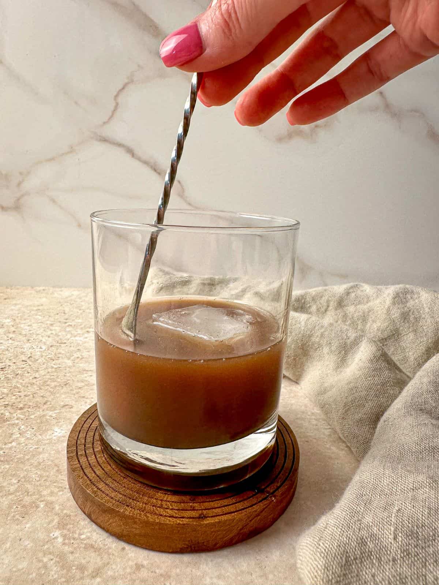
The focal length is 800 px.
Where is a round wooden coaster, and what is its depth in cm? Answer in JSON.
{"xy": [176, 508], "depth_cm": 32.6}
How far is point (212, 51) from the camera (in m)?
0.329
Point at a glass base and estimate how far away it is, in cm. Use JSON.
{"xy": [192, 460], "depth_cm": 33.2}
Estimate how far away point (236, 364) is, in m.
0.326
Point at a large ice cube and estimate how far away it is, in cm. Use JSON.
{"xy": [206, 321], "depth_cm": 34.2}
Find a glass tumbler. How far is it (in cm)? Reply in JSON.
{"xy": [191, 343], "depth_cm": 32.6}
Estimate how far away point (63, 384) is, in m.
0.450
